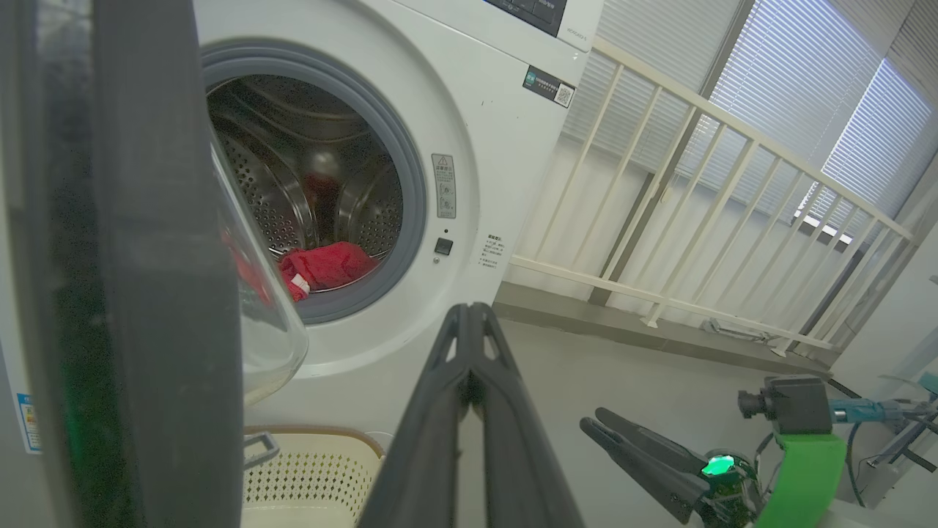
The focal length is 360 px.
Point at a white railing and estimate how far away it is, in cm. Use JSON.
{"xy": [806, 283], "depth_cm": 178.5}
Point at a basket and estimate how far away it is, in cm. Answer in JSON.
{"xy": [308, 486], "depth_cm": 54.2}
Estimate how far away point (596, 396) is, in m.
1.084
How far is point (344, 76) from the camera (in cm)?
37.6
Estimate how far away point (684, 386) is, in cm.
129.7
